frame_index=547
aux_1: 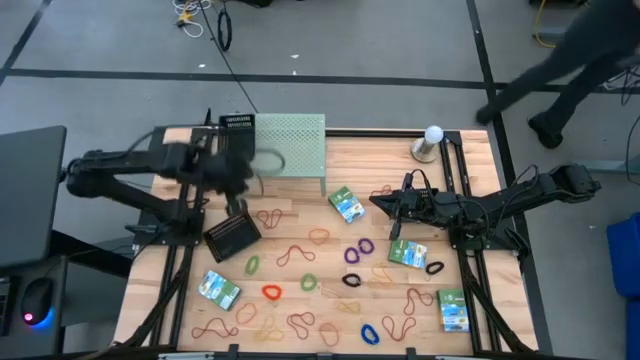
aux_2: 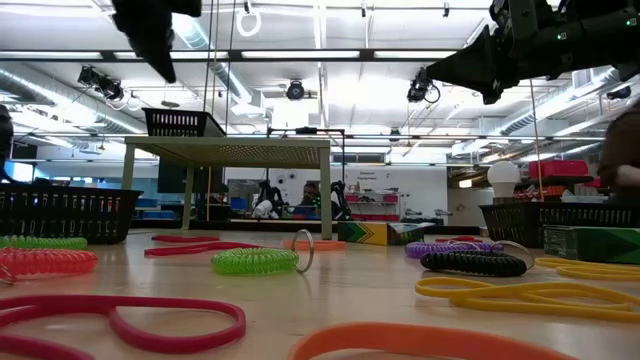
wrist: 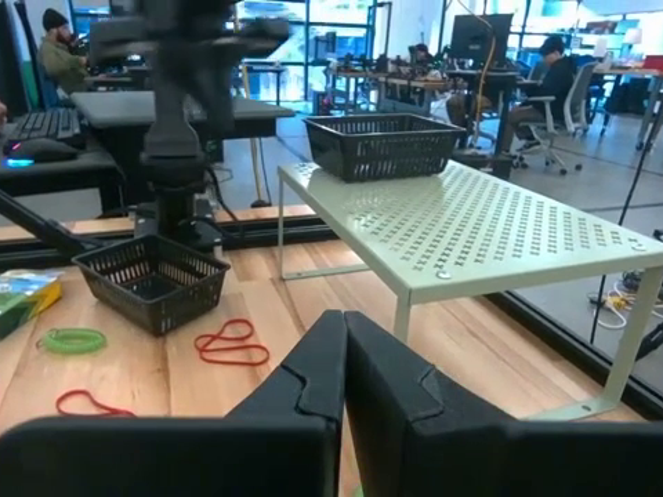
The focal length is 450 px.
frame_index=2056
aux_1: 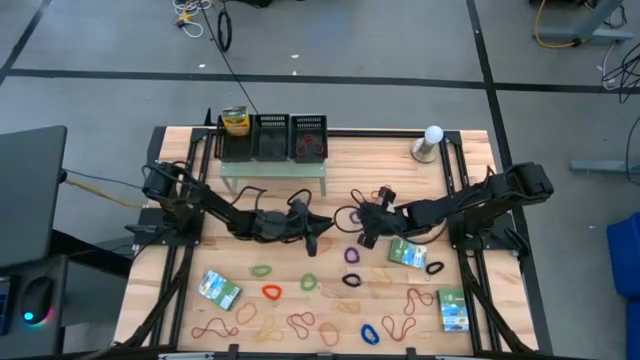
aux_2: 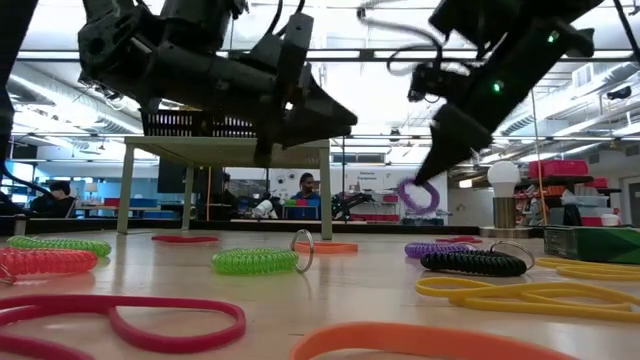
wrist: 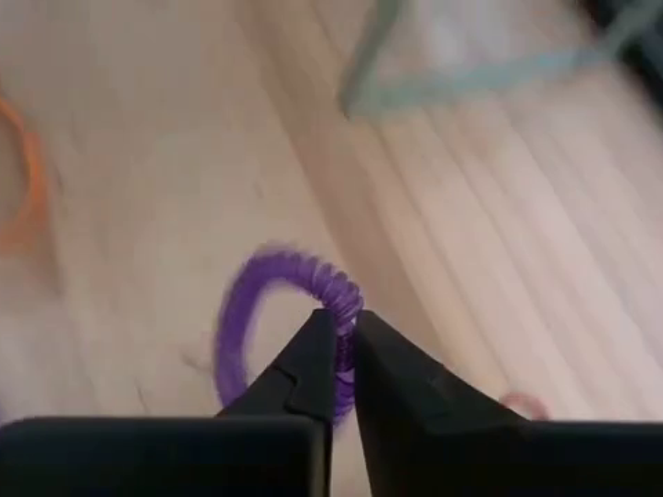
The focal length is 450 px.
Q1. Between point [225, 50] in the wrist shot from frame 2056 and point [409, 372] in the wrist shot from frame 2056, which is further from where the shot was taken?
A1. point [225, 50] in the wrist shot from frame 2056

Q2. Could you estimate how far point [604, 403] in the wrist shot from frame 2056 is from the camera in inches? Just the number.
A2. 8.7

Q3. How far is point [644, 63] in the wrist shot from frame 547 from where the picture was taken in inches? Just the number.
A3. 167.1

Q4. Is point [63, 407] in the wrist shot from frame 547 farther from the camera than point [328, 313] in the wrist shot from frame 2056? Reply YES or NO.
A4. YES.

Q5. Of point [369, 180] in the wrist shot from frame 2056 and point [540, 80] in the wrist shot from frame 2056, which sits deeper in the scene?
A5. point [540, 80] in the wrist shot from frame 2056

